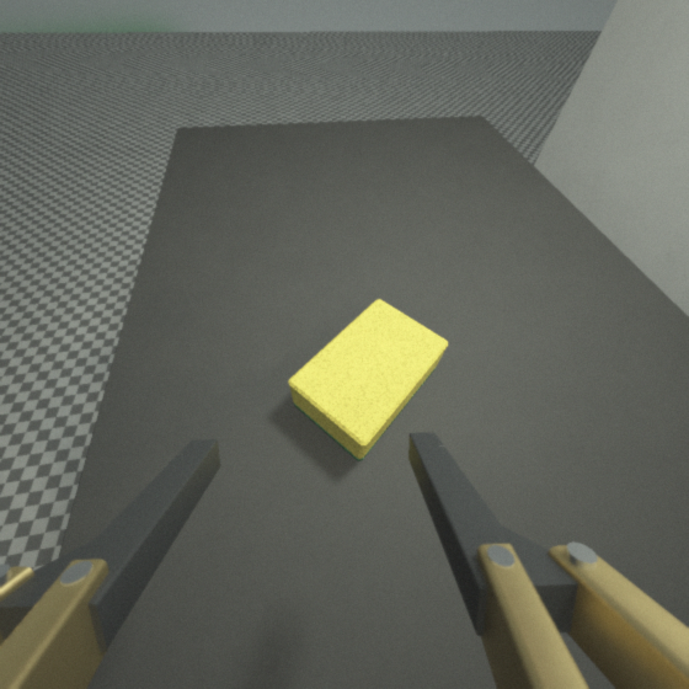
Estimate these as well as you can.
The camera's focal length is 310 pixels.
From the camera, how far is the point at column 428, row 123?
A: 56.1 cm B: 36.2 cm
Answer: A
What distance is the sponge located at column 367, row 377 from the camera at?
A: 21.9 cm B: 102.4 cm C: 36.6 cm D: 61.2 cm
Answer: A
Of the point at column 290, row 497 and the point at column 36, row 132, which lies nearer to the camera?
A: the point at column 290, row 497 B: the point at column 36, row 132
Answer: A
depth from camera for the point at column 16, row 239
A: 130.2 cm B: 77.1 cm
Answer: A
